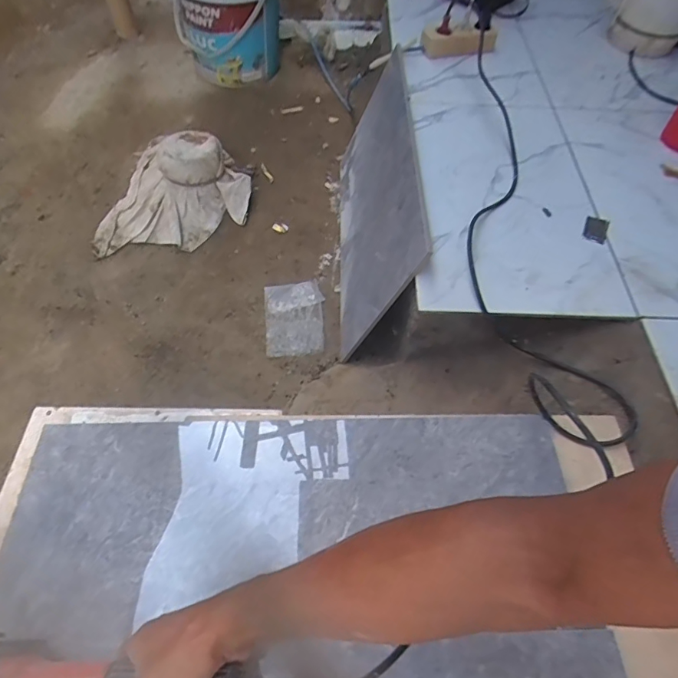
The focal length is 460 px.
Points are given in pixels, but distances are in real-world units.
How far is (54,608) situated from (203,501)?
0.525 feet

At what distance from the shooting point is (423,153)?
32.49 inches

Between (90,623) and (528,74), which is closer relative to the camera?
(90,623)

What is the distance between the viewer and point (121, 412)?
594 mm

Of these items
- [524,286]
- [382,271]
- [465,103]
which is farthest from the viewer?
[465,103]

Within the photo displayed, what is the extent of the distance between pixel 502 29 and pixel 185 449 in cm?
114.5

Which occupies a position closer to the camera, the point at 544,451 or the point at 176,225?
the point at 544,451

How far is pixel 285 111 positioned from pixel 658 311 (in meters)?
1.07

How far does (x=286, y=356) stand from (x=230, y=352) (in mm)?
109

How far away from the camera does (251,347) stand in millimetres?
893

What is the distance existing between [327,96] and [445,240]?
92.2cm

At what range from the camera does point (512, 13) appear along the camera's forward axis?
1.16 m

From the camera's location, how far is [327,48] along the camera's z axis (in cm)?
152.4

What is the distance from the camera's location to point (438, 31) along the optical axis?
100.0cm

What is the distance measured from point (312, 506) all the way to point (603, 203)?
2.187 ft

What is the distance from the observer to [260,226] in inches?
42.64

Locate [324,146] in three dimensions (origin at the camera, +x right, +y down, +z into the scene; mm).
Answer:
(-41, -526, 1268)

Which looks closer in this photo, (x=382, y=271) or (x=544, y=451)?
(x=544, y=451)

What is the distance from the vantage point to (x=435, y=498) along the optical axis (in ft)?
1.68

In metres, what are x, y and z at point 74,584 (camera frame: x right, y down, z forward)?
(-0.260, 0.240, 0.455)

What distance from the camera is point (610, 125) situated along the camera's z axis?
88.9 cm

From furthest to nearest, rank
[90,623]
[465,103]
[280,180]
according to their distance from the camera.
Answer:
[280,180] > [465,103] > [90,623]

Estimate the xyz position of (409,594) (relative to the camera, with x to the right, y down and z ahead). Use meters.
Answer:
(0.044, 0.161, 0.293)
